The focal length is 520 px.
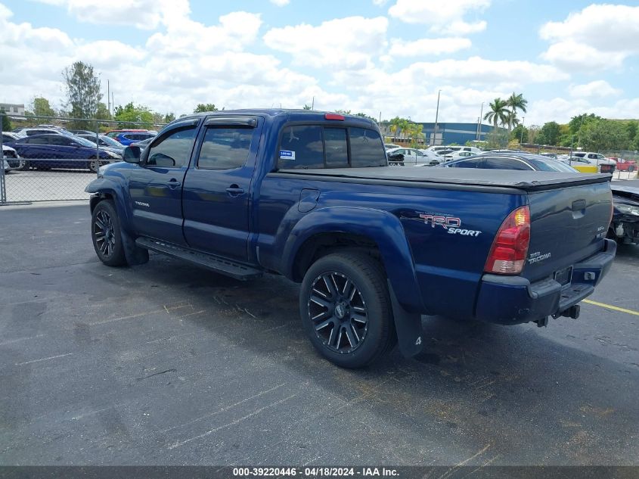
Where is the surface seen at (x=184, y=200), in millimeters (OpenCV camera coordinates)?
(-1330, -389, 5109)

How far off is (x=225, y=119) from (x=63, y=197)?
10.4 m

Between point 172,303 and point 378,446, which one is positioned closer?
point 378,446

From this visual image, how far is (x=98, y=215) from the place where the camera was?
6531mm

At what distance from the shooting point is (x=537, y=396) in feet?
11.7

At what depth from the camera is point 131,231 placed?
6027 millimetres

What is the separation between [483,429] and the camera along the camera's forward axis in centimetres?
313

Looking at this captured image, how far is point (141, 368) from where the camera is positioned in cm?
378

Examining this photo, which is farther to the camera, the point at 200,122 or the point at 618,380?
the point at 200,122

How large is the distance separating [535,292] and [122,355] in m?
2.99

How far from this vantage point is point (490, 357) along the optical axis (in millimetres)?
4230

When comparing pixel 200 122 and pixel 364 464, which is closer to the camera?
pixel 364 464

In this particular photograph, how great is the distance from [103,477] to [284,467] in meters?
0.91

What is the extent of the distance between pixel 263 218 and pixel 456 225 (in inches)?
70.3

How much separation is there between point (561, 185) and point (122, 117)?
71439 mm

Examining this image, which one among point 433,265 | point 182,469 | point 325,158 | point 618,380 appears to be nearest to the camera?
point 182,469

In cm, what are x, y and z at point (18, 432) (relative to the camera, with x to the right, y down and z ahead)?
(-171, 109, 294)

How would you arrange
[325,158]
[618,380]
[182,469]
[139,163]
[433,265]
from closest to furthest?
[182,469]
[433,265]
[618,380]
[325,158]
[139,163]

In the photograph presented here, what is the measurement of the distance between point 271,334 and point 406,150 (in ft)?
85.9

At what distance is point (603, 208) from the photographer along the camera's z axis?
3965mm

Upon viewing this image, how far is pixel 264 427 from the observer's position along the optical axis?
120 inches

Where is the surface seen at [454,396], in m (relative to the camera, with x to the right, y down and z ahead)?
(0.93, 1.07, 3.54)

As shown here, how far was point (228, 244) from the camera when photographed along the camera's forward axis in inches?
185
